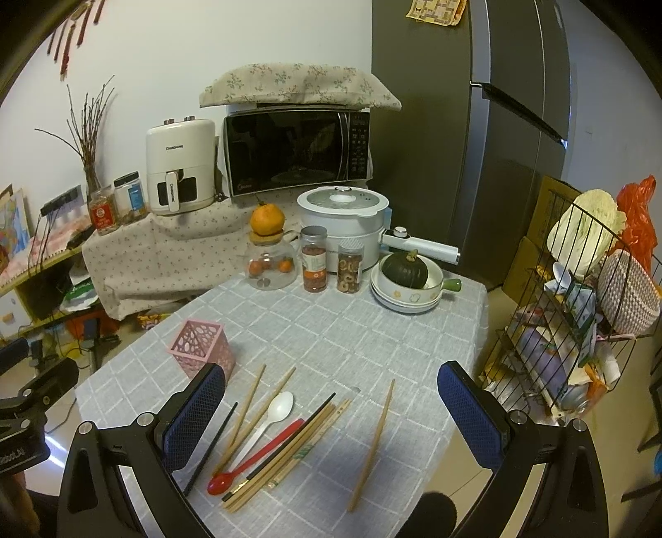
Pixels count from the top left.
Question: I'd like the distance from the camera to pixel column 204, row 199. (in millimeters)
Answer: about 689 millimeters

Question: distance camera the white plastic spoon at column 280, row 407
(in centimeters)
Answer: about 35.7 centimeters

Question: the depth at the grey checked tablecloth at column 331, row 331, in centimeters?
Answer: about 50.9 centimeters

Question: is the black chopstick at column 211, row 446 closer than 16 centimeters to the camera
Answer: nope

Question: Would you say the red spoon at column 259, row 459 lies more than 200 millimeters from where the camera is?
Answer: yep

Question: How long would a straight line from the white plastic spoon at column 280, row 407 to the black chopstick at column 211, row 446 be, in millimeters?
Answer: about 131 millimeters

